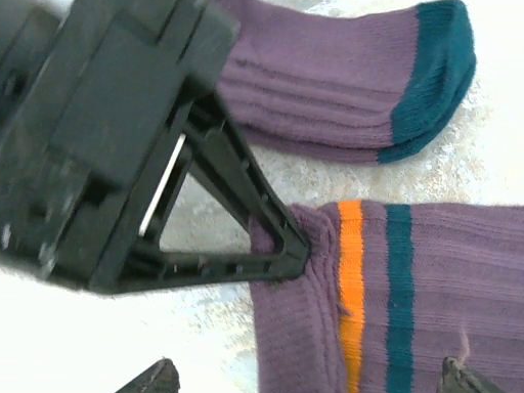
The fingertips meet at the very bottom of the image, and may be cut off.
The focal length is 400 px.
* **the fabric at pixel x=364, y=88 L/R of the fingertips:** Right
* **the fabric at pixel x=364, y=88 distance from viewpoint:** 18cm
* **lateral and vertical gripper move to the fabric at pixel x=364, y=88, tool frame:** 3cm right, 5cm up
